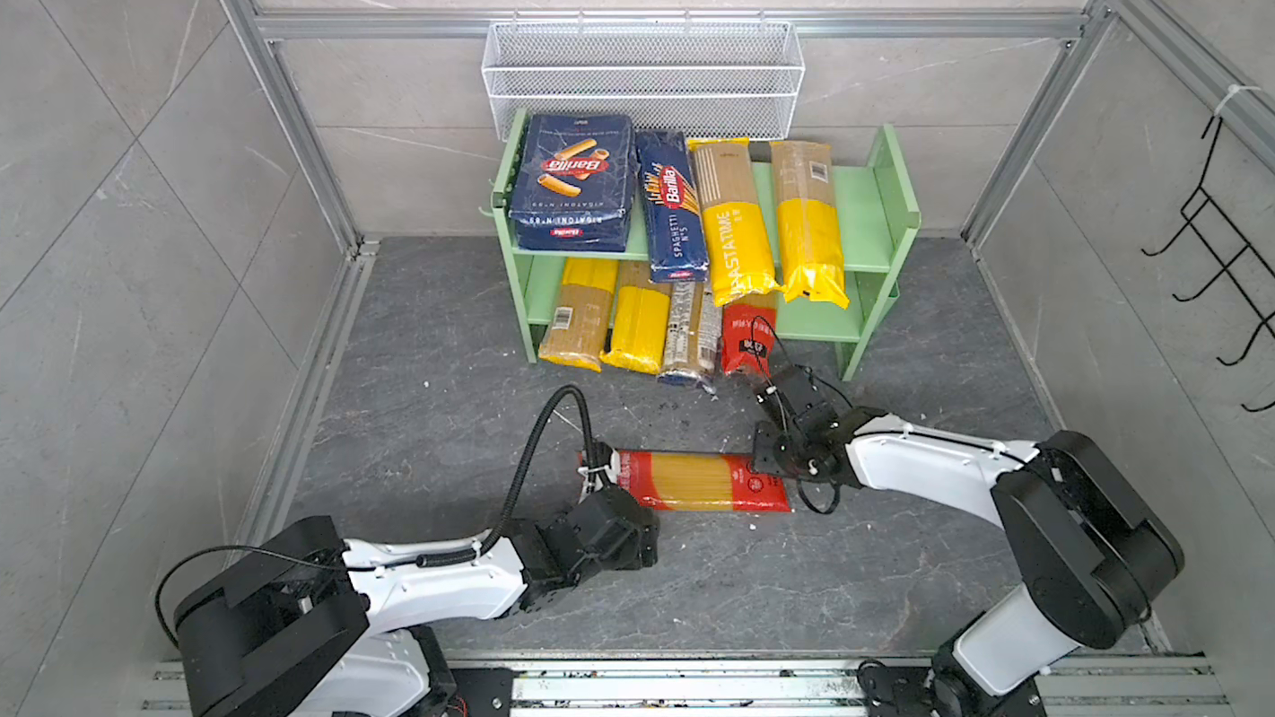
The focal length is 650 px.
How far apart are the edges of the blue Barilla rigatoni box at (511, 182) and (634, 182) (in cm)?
15.4
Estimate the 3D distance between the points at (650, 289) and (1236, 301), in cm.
68.4
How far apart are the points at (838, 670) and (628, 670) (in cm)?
25.2
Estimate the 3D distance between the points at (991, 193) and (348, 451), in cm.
115.5
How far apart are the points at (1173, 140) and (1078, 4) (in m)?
0.24
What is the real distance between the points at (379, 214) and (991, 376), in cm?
109.3
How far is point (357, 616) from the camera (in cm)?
44.1
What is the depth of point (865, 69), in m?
1.00
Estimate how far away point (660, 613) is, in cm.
81.9
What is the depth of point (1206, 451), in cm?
77.6
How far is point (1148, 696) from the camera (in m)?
0.77
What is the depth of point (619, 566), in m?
0.69
